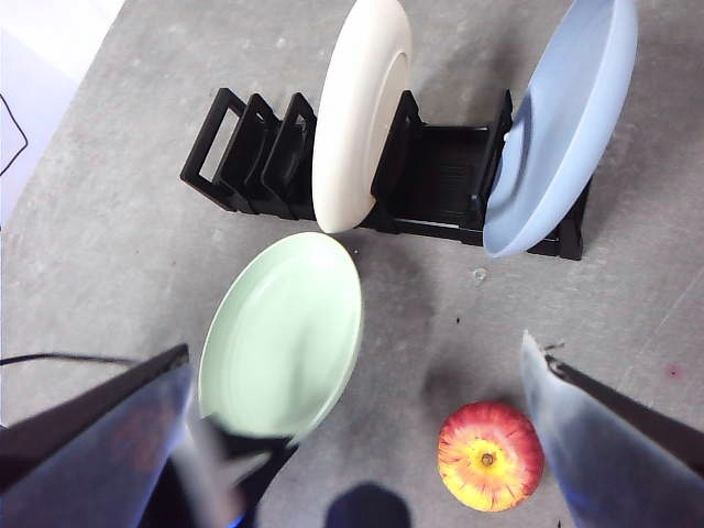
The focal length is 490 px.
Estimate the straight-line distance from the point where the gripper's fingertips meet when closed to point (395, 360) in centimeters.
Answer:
31.1

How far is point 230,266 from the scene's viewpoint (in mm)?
565

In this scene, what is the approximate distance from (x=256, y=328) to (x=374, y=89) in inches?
9.54

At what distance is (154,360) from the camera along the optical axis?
11.3 centimetres

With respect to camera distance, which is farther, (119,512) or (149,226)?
(149,226)

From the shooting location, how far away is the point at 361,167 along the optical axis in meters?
0.378

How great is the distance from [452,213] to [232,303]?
0.731 ft

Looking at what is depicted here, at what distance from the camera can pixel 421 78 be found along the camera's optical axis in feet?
1.804

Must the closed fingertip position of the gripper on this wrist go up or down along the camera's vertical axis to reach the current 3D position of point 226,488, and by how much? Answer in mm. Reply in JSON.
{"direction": "down", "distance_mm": 105}

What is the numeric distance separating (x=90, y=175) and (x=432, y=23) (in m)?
0.542

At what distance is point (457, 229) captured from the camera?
1.441 feet

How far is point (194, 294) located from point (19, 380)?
287 millimetres

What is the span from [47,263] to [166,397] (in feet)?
2.385

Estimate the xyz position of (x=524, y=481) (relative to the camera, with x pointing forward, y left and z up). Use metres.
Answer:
(0.314, -0.103, -0.138)

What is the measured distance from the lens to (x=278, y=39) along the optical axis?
0.686m

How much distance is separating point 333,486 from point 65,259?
20.48 inches

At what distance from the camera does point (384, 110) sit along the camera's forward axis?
39.2 cm

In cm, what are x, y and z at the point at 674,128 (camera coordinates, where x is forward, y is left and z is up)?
(40.9, -25.8, 11.1)

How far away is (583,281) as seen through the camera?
396 millimetres

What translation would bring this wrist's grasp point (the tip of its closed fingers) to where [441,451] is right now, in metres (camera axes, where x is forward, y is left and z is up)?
(0.203, -0.055, -0.102)

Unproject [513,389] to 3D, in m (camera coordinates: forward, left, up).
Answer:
(0.389, -0.119, -0.100)

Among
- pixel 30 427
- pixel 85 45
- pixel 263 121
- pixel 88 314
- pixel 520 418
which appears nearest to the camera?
pixel 30 427

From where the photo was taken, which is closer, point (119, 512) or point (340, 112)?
point (119, 512)

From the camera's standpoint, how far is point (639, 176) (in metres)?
0.407

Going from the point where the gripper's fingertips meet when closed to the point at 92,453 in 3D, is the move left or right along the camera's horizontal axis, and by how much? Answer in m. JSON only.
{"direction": "left", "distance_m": 0.047}

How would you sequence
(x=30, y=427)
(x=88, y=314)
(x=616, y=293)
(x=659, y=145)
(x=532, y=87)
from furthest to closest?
(x=88, y=314)
(x=532, y=87)
(x=659, y=145)
(x=616, y=293)
(x=30, y=427)

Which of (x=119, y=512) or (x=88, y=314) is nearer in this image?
(x=119, y=512)
